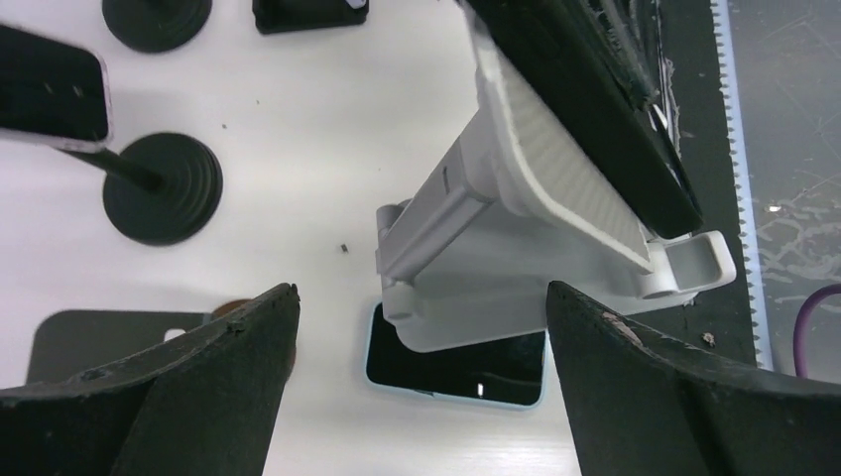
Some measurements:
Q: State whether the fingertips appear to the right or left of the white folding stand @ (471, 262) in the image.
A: Left.
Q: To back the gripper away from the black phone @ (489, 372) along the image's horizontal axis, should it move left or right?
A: Left.
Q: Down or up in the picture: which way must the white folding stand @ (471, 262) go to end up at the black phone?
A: Down.
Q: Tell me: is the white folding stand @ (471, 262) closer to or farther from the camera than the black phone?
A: Closer.
